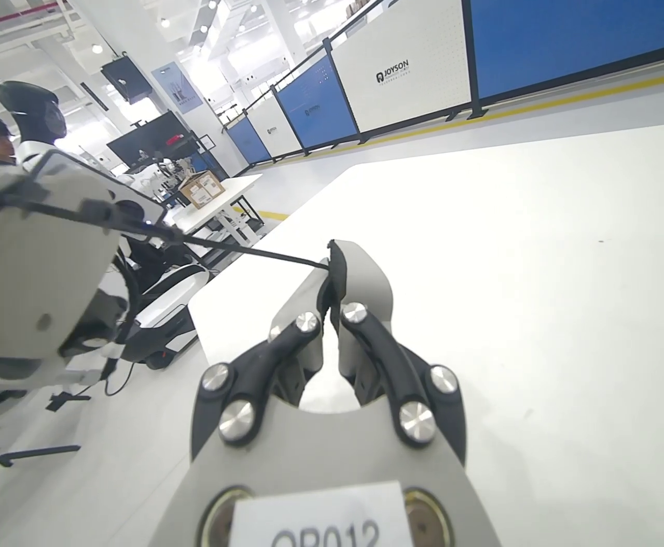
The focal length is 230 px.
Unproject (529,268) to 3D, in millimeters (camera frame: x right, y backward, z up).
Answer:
(185, -232, -12)

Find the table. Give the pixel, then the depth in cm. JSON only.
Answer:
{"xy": [520, 250], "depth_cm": 25.0}

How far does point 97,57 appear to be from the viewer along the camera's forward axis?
3.03 meters

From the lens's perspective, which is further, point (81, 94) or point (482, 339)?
point (81, 94)

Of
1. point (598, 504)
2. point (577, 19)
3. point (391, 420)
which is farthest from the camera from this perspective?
point (577, 19)

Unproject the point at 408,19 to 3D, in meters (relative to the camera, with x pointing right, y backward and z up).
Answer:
(0.441, -1.639, 1.686)

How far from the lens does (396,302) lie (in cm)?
27.7

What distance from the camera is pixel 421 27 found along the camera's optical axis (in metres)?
1.63

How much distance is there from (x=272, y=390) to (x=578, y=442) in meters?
0.19

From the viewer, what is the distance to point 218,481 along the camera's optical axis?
50 mm

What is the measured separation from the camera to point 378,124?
2335 mm

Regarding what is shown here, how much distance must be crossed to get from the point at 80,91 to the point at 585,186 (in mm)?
5291

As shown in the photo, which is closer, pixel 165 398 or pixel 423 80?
pixel 165 398

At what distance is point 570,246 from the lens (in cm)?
22.9

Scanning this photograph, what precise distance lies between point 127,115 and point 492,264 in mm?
4526

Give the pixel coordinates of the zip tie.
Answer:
[248,250]

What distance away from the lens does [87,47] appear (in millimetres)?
2978

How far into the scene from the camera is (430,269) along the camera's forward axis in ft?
0.95

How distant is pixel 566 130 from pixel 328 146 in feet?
7.85
